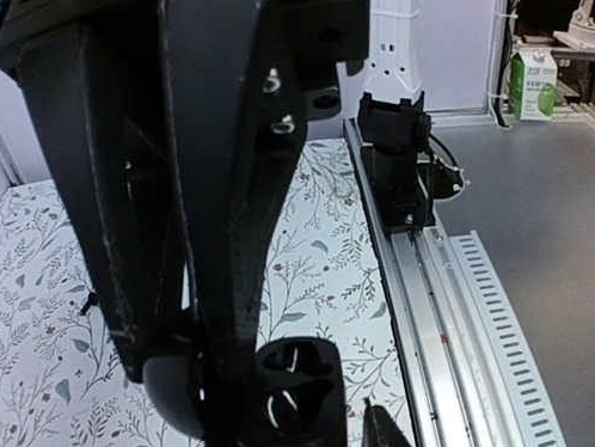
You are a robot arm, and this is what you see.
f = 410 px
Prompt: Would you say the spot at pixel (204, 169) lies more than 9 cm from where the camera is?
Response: Nope

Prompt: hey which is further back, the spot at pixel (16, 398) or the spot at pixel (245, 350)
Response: The spot at pixel (16, 398)

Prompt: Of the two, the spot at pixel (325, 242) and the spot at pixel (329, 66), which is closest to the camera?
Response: The spot at pixel (329, 66)

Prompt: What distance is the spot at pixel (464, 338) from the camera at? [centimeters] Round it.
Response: 37 cm

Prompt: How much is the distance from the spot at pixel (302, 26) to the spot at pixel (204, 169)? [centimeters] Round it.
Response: 5 cm

